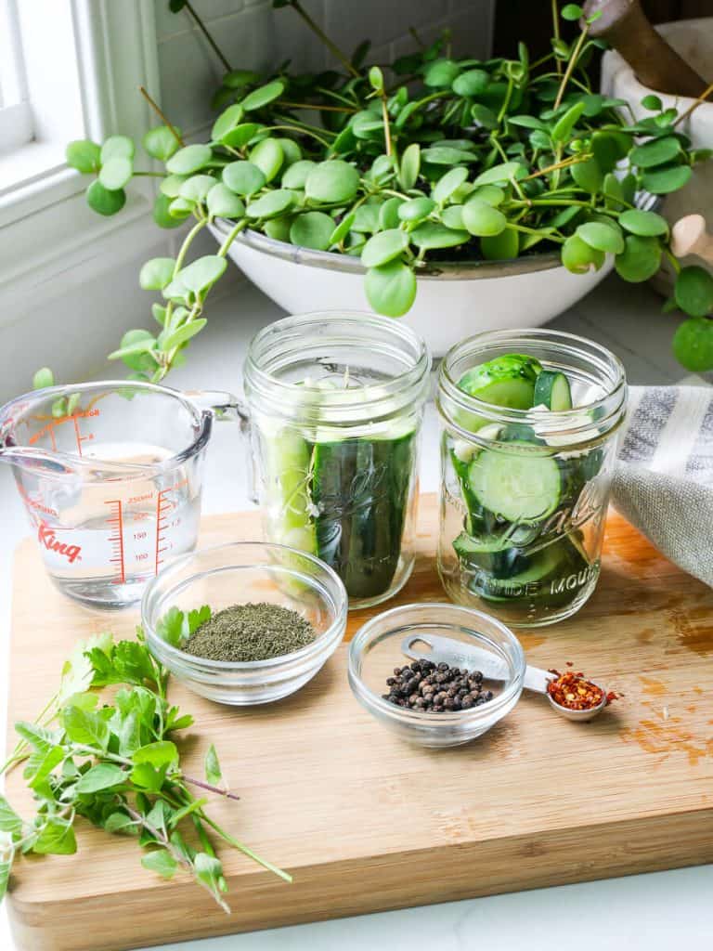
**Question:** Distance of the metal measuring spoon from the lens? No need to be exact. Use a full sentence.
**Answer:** In this image, the depth of the metal measuring spoon is roughly 71 cm.

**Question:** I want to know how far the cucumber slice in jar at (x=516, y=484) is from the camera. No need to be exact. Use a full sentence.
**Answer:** Measured from the camera, the cucumber slice in jar at (x=516, y=484) is 71 cm away.

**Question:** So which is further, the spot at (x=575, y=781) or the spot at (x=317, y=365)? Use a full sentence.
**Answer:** As for the spot at (x=575, y=781) and the spot at (x=317, y=365), the farther away is the spot at (x=317, y=365).

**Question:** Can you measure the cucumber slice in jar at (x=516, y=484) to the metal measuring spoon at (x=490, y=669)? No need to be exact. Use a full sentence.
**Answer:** The direct distance between the cucumber slice in jar at (x=516, y=484) and the metal measuring spoon at (x=490, y=669) works out to 8 cm.

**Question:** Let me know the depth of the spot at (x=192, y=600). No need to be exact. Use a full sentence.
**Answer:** The depth at the spot at (x=192, y=600) is 74 cm.

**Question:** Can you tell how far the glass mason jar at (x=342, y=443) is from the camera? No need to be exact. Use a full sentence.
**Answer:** Seen from the camera, the glass mason jar at (x=342, y=443) lies at a depth of 72 cm.

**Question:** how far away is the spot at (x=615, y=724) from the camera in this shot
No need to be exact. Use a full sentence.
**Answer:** The distance from the camera to the spot at (x=615, y=724) comes out to 69 cm.

